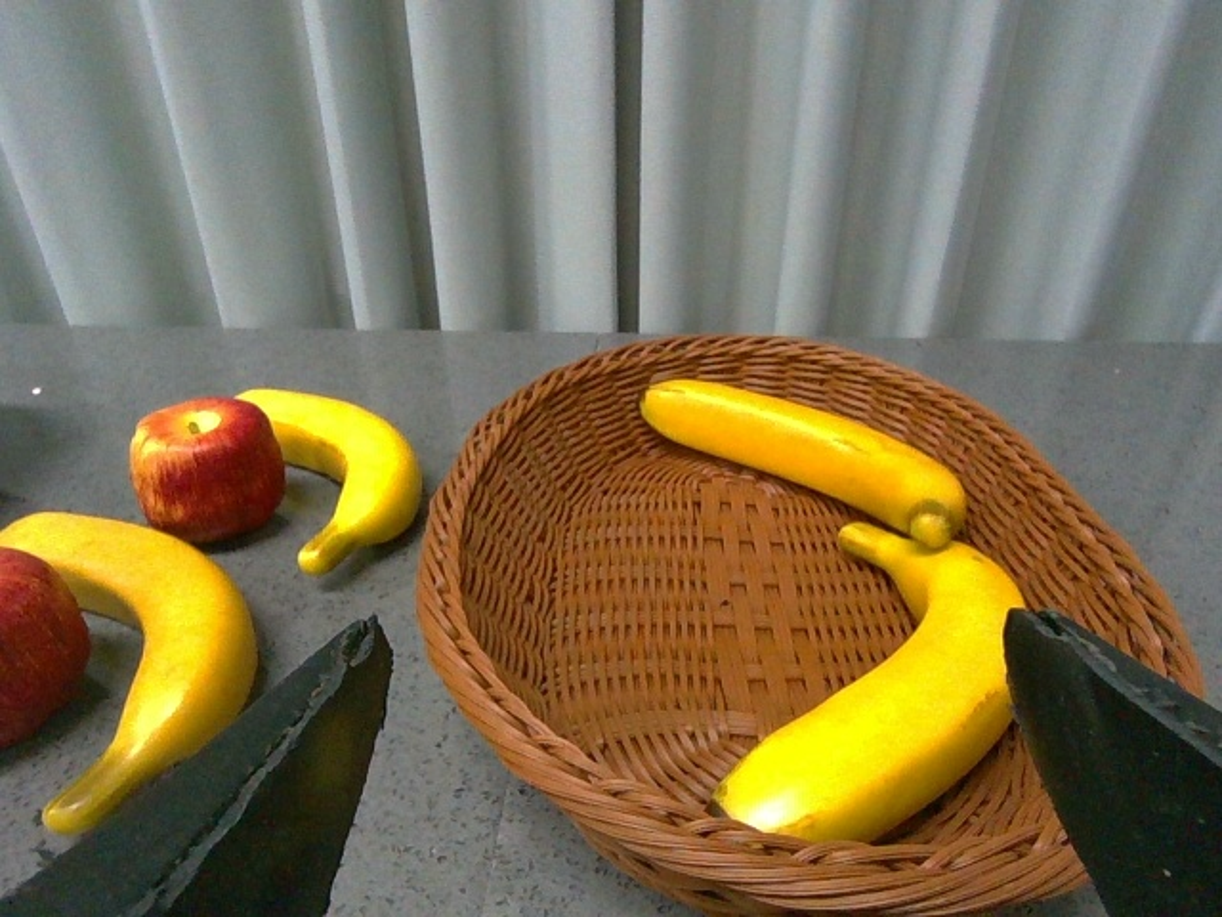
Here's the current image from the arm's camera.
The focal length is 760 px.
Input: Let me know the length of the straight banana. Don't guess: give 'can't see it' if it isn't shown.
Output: About 7 in
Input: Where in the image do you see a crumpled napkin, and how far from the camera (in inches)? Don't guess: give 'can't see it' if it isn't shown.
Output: can't see it
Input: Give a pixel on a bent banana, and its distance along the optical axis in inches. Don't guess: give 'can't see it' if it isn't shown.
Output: (898, 709), 9 in
